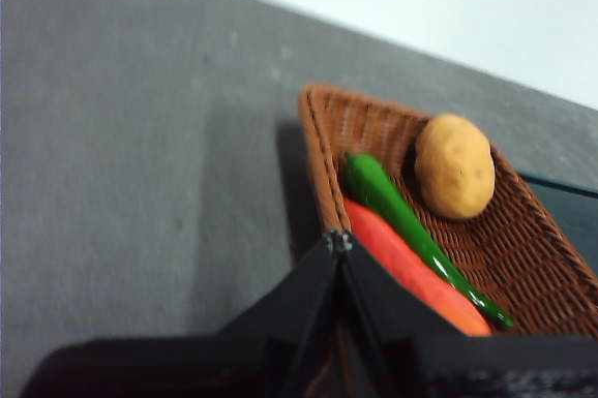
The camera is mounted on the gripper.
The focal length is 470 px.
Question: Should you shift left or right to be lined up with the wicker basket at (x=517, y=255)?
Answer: right

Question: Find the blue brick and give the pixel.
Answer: I can't find the blue brick in this picture.

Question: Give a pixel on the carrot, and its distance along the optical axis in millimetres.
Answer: (x=414, y=269), 281 millimetres

